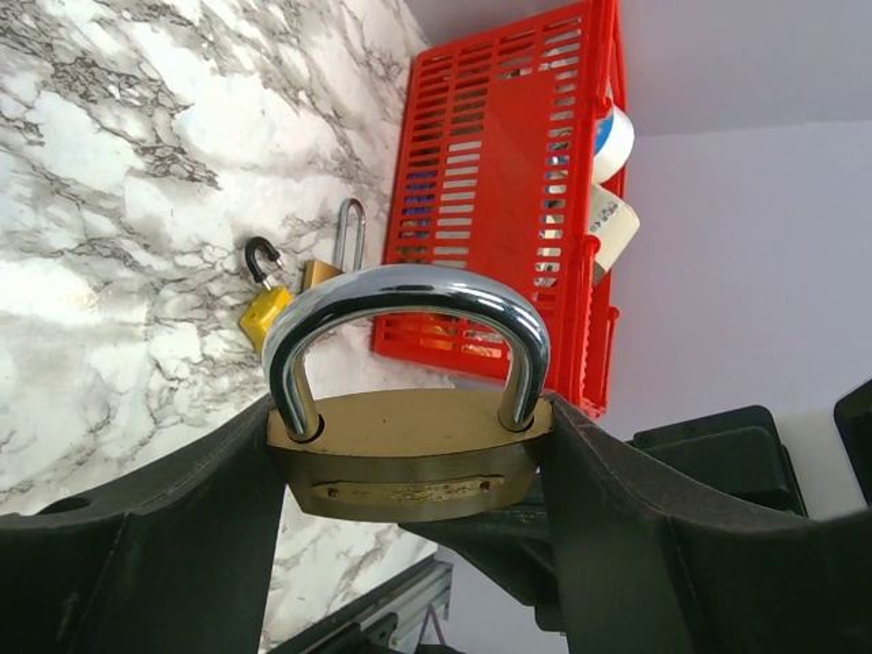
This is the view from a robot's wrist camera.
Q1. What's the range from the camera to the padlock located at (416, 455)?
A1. 11.2 cm.

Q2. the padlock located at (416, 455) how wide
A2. 5.4 cm or so.

